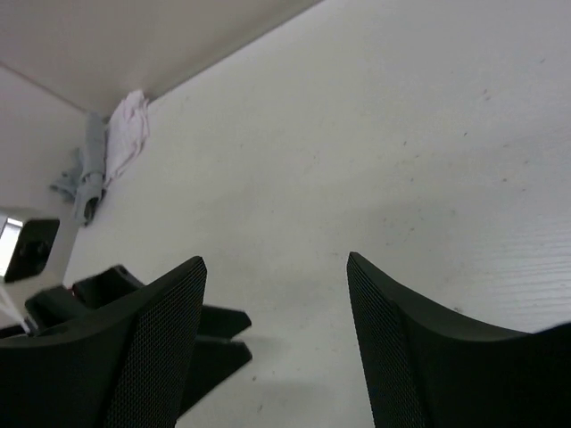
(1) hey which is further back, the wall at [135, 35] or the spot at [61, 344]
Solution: Looks like the wall at [135, 35].
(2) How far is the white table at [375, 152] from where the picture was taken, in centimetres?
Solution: Maybe 34.5 cm.
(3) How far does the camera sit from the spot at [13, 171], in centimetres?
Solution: Estimated at 71.9 cm.
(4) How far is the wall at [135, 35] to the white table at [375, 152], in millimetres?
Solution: Just about 512 mm.
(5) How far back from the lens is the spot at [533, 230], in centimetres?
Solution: I'd say 24.3 cm.
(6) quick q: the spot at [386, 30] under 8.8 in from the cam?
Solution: No
